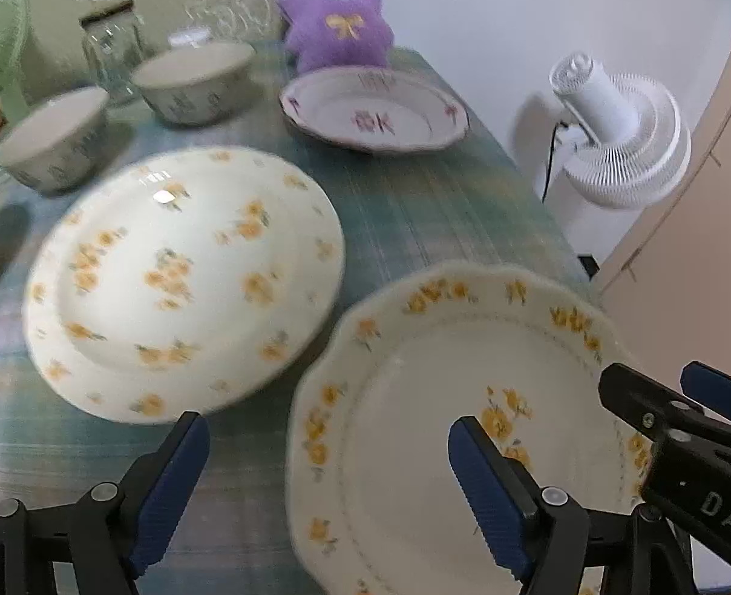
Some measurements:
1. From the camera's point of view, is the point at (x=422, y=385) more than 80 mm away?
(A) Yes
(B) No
A
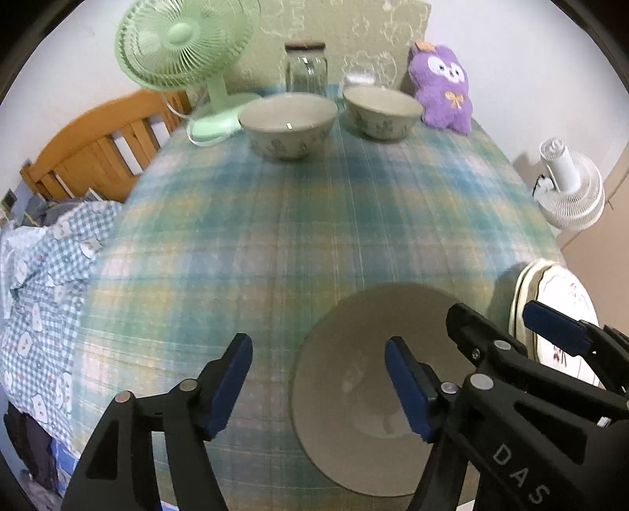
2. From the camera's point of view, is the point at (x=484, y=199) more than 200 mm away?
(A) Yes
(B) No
A
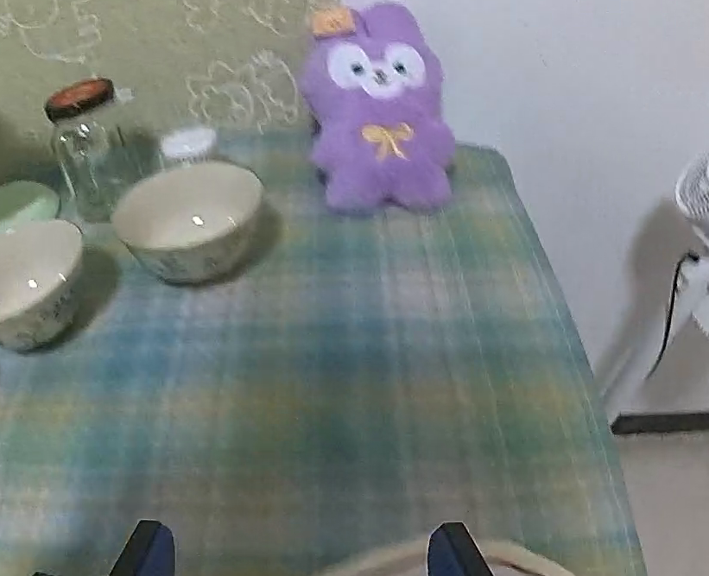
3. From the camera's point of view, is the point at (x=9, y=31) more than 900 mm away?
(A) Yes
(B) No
B
